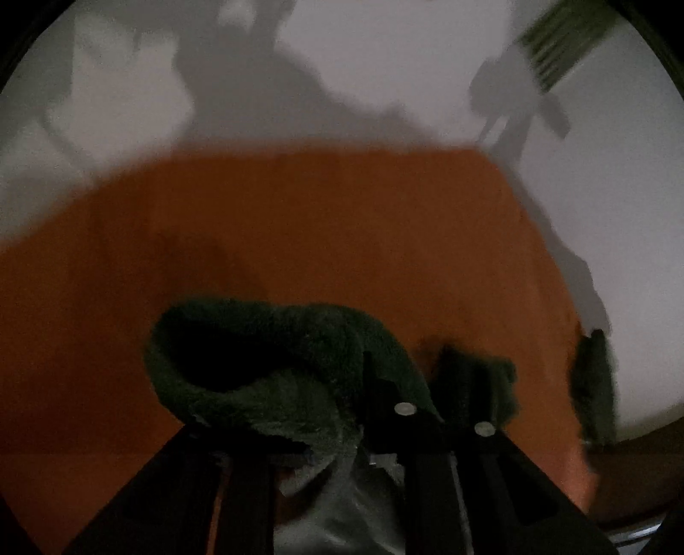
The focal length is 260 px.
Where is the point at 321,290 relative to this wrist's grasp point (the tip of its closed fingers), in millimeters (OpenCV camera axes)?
(-18, -31, 142)

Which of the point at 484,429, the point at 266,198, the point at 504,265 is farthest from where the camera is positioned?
the point at 504,265

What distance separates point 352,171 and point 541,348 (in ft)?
1.715

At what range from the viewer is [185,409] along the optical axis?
7.1 cm

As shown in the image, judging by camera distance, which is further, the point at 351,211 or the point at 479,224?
the point at 479,224

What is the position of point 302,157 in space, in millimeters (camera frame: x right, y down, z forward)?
(-56, -192, 356)

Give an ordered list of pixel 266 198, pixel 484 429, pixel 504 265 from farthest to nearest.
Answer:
1. pixel 504 265
2. pixel 266 198
3. pixel 484 429

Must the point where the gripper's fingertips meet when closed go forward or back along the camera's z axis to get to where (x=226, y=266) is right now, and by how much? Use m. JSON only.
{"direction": "forward", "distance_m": 0.110}

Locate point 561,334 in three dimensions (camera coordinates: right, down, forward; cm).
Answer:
(60.1, 13.1, 51.7)

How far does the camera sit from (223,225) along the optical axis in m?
0.257

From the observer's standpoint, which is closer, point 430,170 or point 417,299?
point 417,299

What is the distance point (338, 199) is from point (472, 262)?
25.9 centimetres

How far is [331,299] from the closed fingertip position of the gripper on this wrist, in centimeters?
14.5

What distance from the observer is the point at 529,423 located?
1.077 feet

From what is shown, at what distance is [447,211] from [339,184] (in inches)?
9.06

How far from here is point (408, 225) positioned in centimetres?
38.5

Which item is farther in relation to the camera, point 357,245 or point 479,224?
point 479,224

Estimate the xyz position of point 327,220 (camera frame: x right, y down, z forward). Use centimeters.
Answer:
(-1.5, -8.1, 31.8)

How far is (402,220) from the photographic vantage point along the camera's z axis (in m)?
0.384

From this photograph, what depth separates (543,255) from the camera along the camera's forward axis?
2.121 ft

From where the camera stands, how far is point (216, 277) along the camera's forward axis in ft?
0.758

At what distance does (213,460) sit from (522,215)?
94.2cm

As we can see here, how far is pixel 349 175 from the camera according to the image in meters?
0.382

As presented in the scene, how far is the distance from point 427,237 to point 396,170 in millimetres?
149

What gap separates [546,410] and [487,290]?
0.298 metres

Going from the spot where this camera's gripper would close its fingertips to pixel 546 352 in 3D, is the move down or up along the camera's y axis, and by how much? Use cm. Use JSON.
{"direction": "down", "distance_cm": 11.2}

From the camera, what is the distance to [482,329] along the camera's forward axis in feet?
1.183
